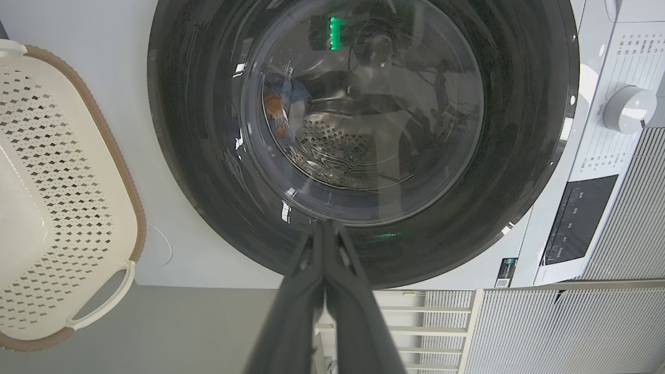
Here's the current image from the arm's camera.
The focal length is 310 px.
Question: Depth to the door at (x=196, y=145), please. Answer in a sentence.
Answer: Measured from the camera, the door at (x=196, y=145) is 0.357 meters away.

Question: For my depth test, please say which of point (x=550, y=76) and point (x=295, y=53) is the farther object. Answer in a sentence.
Answer: Of point (x=550, y=76) and point (x=295, y=53), the one with the larger depth is point (x=295, y=53).

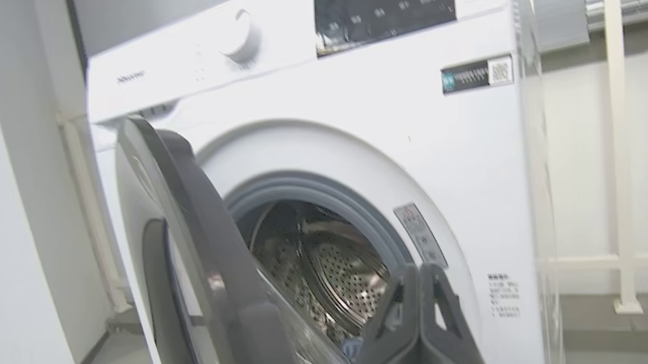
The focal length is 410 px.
Question: Depth to the white railing at (x=619, y=160), please. Answer in a sentence.
Answer: Measured from the camera, the white railing at (x=619, y=160) is 0.912 meters away.

Question: For my depth test, please say which of point (x=128, y=11) and point (x=194, y=125) is the farther object. Answer in a sentence.
Answer: Of point (x=128, y=11) and point (x=194, y=125), the one with the larger depth is point (x=128, y=11).

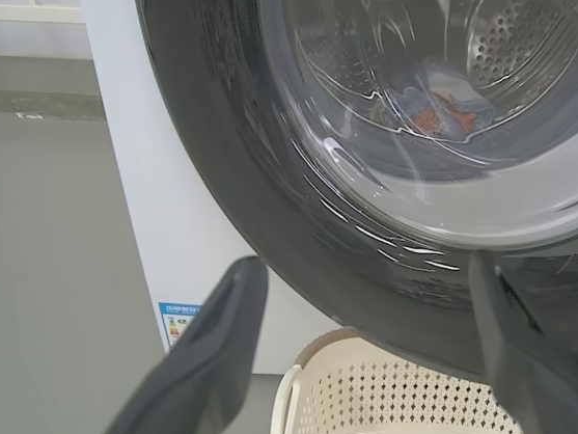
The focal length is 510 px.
Question: Depth to point (x=146, y=116), please. Answer in a sentence.
Answer: Measured from the camera, point (x=146, y=116) is 0.459 meters away.

Question: For my depth test, please say which of point (x=560, y=141) and the basket at (x=364, y=397) is the farther object. Answer in a sentence.
Answer: Of point (x=560, y=141) and the basket at (x=364, y=397), the one with the larger depth is the basket at (x=364, y=397).

